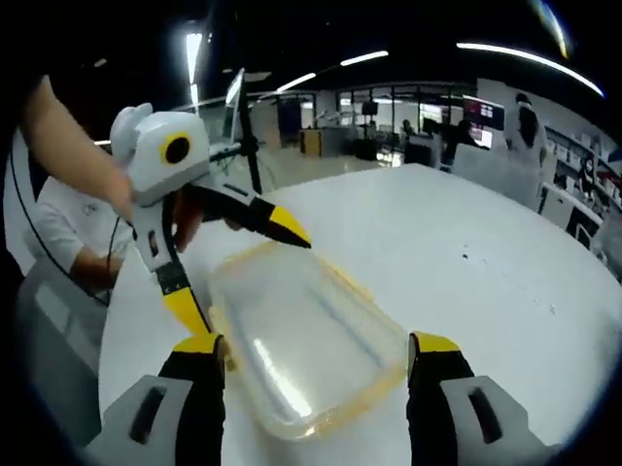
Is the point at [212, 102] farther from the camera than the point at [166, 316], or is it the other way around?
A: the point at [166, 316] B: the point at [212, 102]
B: the point at [212, 102]
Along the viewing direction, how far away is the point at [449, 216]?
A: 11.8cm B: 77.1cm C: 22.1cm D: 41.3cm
D: 41.3cm
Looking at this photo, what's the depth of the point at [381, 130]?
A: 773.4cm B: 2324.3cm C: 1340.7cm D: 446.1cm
D: 446.1cm
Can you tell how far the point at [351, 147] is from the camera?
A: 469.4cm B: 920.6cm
A: 469.4cm
